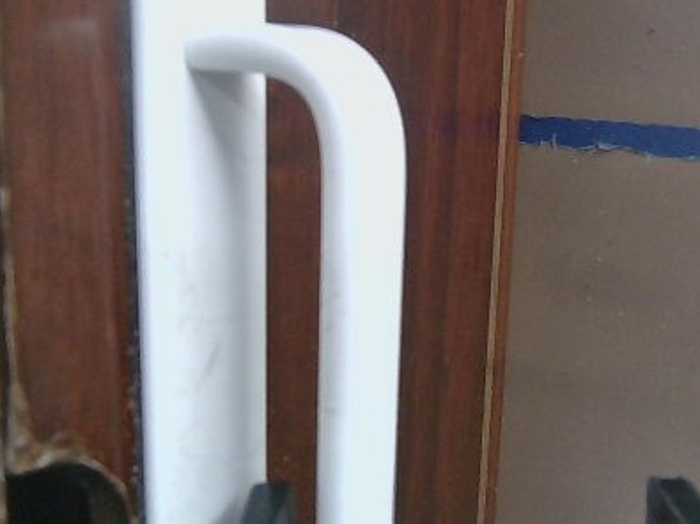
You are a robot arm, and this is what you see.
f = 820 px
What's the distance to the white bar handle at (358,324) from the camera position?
approx. 12.0 centimetres
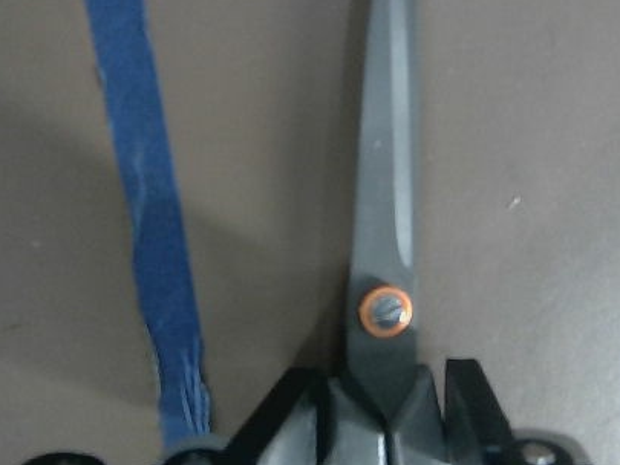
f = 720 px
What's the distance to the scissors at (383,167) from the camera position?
approx. 13.6 centimetres
